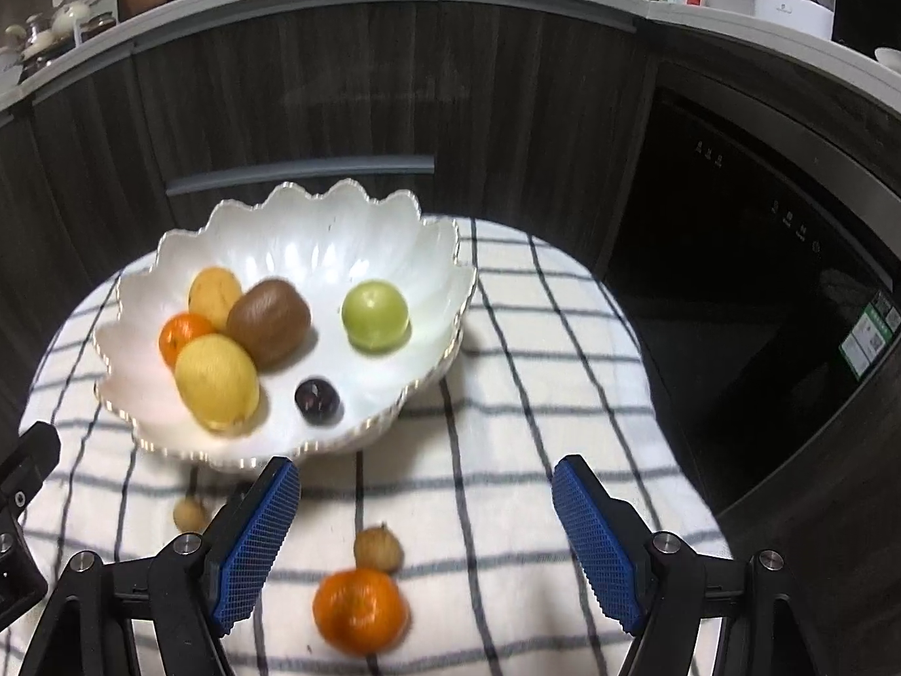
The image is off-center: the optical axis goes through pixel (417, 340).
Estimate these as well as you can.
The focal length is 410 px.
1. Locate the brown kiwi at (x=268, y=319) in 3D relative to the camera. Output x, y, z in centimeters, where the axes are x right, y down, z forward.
[-10.7, -2.2, 26.0]
